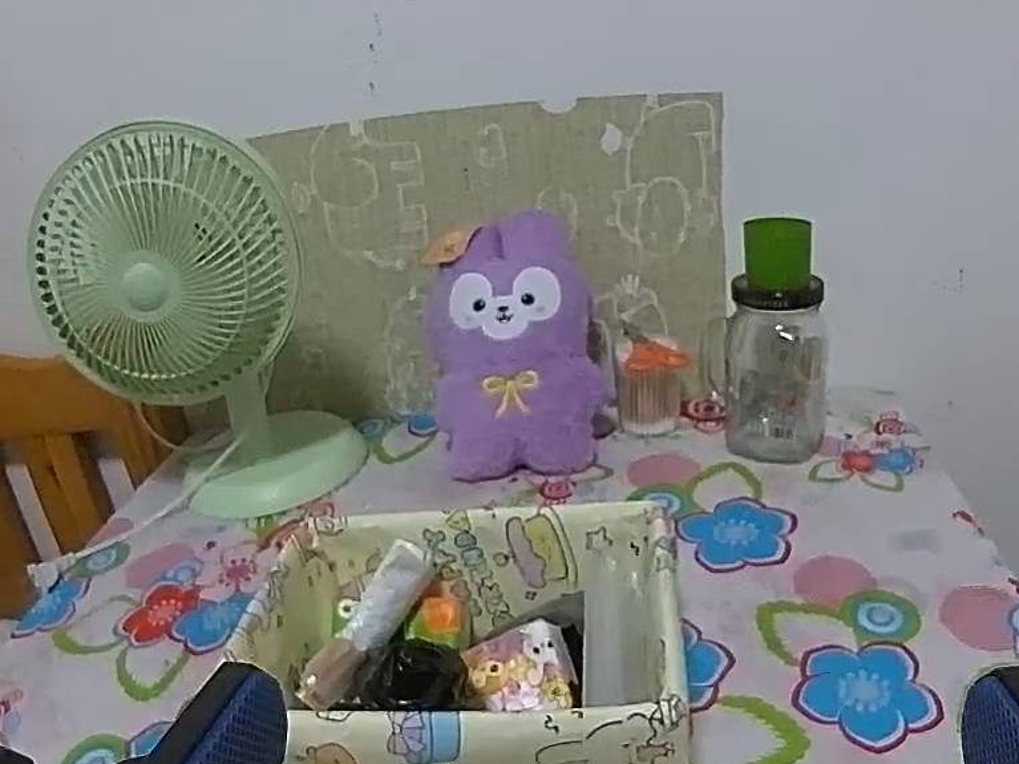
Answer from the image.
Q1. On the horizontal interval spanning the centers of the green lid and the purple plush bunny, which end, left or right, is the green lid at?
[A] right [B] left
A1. [A]

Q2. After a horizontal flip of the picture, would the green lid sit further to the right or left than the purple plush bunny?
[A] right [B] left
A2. [B]

